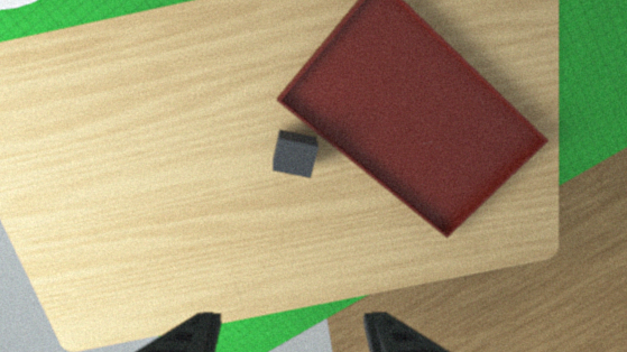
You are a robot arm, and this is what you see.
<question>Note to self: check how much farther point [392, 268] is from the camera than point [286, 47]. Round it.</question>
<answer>3 inches</answer>
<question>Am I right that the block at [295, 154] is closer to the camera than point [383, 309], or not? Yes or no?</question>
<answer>Yes</answer>
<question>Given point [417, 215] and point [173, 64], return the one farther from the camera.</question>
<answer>Point [417, 215]</answer>
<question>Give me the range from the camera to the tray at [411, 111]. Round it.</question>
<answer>16 inches</answer>
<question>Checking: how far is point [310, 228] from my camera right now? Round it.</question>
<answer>17 inches</answer>
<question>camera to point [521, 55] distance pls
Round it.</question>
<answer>15 inches</answer>
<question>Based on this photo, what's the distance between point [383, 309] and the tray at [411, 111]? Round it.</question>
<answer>26 inches</answer>
